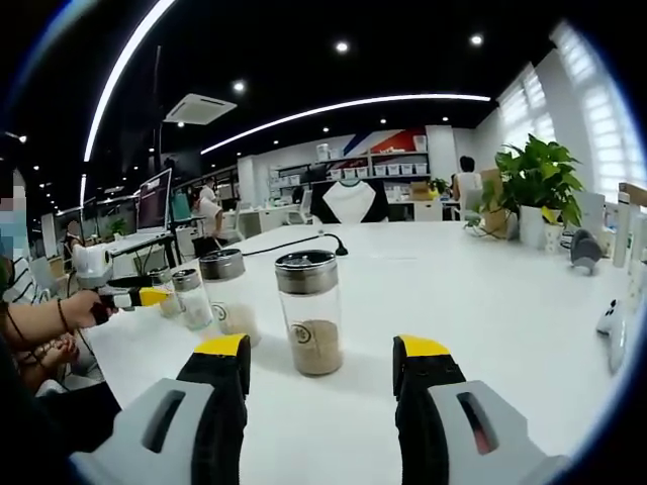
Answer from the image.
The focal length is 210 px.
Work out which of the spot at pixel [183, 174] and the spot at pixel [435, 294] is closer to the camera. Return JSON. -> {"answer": "spot at pixel [435, 294]"}
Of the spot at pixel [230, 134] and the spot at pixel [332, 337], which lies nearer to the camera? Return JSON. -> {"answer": "spot at pixel [332, 337]"}
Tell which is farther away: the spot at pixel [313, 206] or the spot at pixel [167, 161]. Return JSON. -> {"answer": "spot at pixel [167, 161]"}
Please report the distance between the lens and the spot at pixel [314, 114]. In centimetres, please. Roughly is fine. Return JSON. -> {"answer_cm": 437}
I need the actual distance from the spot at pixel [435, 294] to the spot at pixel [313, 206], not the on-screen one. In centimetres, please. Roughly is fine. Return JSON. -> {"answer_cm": 103}
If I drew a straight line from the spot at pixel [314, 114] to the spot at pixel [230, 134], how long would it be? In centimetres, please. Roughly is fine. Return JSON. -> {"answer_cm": 200}
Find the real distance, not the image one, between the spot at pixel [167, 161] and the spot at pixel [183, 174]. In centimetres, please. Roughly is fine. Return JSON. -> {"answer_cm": 23}
